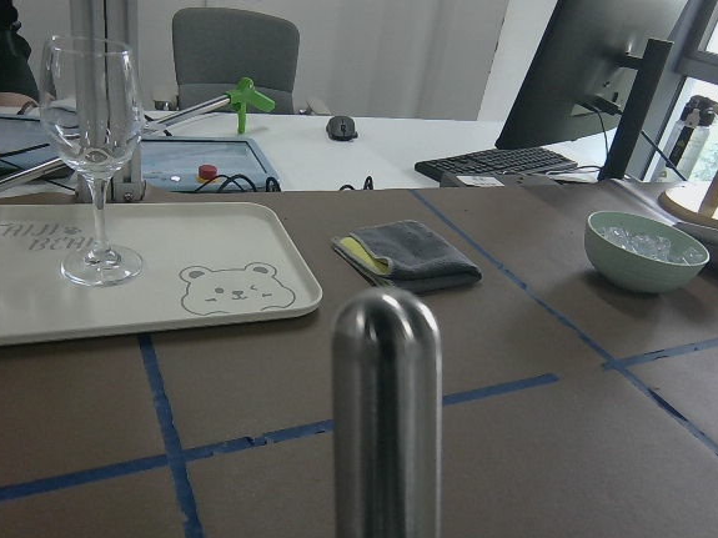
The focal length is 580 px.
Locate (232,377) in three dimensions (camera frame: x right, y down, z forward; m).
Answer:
(-0.095, 0.082, 0.435)

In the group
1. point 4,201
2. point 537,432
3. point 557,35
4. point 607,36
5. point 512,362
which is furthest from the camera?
point 607,36

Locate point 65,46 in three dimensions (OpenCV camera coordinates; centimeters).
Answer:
(-22.9, -17.3, 44.8)

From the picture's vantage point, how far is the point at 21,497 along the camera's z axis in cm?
31.9

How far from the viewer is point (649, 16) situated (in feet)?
3.574

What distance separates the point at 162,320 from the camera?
47.8 centimetres

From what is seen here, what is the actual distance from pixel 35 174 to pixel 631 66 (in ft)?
3.385

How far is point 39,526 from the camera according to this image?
30.7 centimetres

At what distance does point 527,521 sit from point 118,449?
26.1 centimetres

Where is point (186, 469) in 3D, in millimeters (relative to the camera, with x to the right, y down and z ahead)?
(-106, 124, 355)

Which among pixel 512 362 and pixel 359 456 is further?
pixel 512 362

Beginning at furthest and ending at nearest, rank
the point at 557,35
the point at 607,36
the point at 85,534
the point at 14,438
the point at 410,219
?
1. the point at 607,36
2. the point at 557,35
3. the point at 410,219
4. the point at 14,438
5. the point at 85,534

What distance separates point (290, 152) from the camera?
1.217 meters

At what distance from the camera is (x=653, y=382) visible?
52.4 cm

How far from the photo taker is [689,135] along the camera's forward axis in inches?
47.75

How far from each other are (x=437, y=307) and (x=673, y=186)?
0.747 metres

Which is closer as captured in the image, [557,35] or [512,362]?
[512,362]

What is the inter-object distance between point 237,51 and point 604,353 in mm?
1885

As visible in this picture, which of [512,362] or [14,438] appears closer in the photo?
[14,438]

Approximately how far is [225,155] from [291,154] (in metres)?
0.180

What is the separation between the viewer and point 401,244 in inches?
25.76

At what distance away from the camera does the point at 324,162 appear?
1.201 meters

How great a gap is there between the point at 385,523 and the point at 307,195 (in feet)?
2.218
